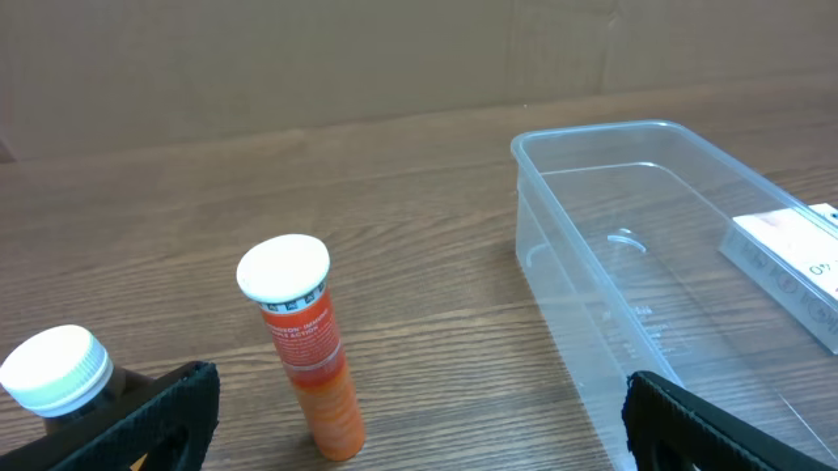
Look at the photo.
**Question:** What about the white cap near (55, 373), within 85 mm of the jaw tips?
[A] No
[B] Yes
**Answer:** A

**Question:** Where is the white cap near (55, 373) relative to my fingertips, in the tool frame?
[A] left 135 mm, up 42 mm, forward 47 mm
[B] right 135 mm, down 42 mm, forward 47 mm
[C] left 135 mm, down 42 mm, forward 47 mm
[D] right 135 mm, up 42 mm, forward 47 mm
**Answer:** C

